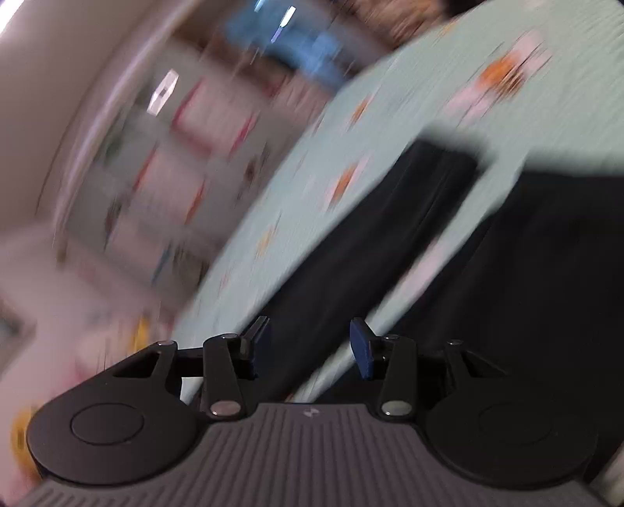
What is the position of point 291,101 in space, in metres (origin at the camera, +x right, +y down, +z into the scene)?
(-0.196, -1.262, 2.147)

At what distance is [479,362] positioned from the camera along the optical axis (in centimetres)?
7.2

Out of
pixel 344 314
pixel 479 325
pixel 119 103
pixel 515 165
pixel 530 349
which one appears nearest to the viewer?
pixel 530 349

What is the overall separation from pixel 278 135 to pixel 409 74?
1.87 meters

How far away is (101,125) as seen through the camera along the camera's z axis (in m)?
1.84

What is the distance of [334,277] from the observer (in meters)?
0.29

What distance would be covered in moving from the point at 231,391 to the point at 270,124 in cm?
242.0

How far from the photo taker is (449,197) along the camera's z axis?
0.689 ft

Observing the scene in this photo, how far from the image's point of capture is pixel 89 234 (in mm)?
2133

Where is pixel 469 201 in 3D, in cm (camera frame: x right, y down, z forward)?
(12.0, -4.2, 20.1)

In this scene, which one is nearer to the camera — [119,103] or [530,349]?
[530,349]

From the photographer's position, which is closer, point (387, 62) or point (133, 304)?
point (387, 62)

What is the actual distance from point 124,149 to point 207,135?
783mm

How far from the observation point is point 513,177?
170mm

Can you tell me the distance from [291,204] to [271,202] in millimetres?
319

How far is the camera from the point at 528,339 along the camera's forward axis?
0.352 feet

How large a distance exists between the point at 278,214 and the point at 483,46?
0.67 m

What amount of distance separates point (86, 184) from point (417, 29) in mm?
2808

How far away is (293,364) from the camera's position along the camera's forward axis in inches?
10.52

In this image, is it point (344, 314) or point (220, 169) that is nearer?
point (344, 314)

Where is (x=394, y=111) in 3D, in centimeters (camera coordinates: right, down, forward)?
(15.0, -26.9, 48.2)

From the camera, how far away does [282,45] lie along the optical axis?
7.937ft

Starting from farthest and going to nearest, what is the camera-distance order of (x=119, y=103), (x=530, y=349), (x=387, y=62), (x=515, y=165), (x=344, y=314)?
(x=119, y=103) → (x=387, y=62) → (x=344, y=314) → (x=515, y=165) → (x=530, y=349)
